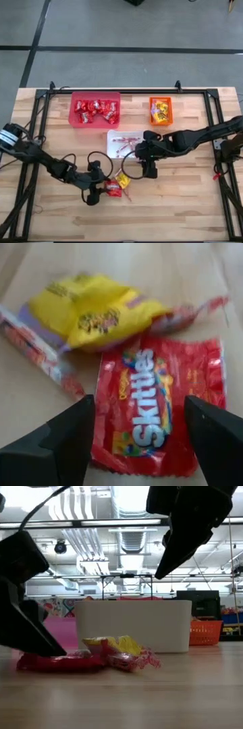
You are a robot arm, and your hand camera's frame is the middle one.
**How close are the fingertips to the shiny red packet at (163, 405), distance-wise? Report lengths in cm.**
Estimated at 1.1 centimeters.

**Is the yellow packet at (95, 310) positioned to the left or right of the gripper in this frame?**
I'm going with left.

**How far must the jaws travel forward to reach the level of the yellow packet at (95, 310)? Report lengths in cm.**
About 2.8 centimeters.

